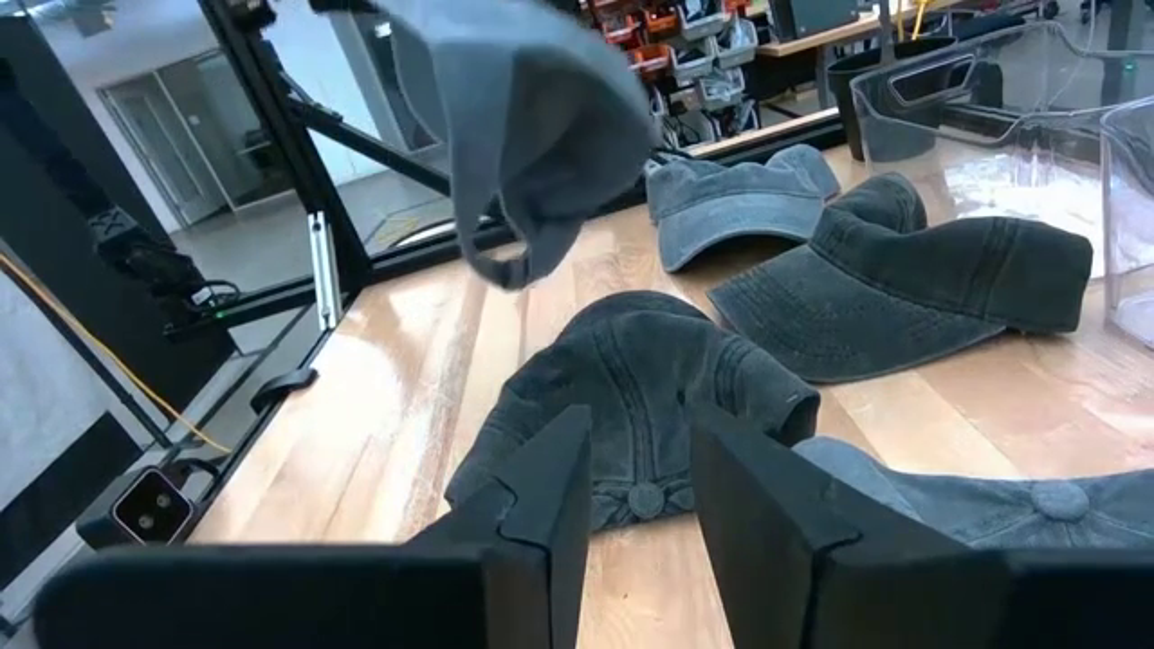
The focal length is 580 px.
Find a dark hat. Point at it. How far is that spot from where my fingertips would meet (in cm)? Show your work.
Where the fingertips would meet: at (635, 428), depth ≈ 10.9 cm
Dark hat: at (639, 359), depth ≈ 32.8 cm
Ahead = object depth − fingertip depth = 32.8 − 10.9 = 21.9 cm
Right of the fingertips ≈ 2.3 cm
Down from the fingertips ≈ -0.2 cm
Total distance = √(ahead² + right² + down²) = √(21.9² + 2.3² + (-0.2)²) = 22.0 cm
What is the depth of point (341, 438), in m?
0.446
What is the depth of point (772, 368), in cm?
28.1
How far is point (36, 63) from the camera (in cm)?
237.5
